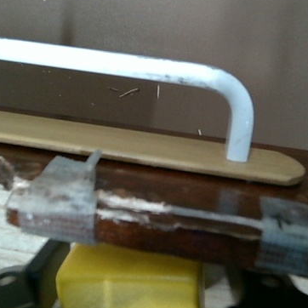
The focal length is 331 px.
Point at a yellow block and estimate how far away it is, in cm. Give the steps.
Position in the image: (133, 293)
Endpoints: (56, 286), (202, 286)
Apparent span = 202 − 56 = 146 px
Physical span ≈ 5.1 cm
Depth = focal length × physical span ÷ apparent span = 331 × 5.1 ÷ 146 = 11.6 cm
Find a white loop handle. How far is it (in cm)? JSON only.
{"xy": [112, 69], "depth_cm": 10.9}
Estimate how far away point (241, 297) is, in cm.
11.5
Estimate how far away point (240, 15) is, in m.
0.240
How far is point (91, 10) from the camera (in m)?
0.251
